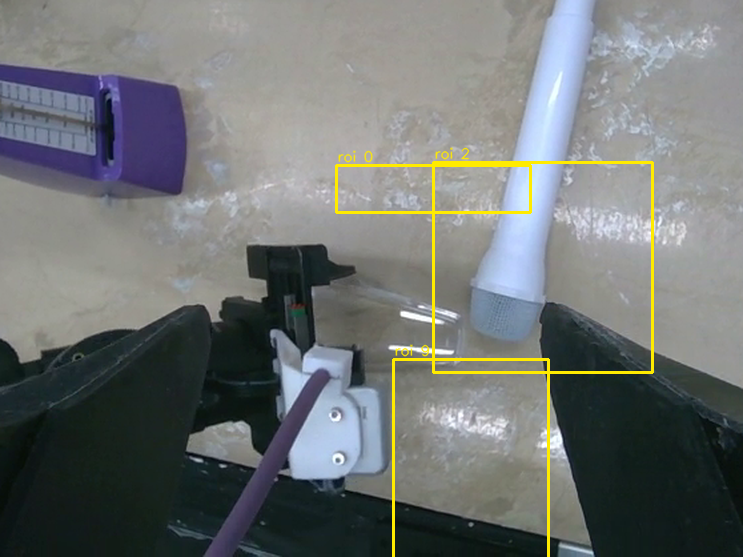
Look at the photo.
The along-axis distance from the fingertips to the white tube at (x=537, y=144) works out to 22 centimetres.
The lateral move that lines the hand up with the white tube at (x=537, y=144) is 11 centimetres to the right.
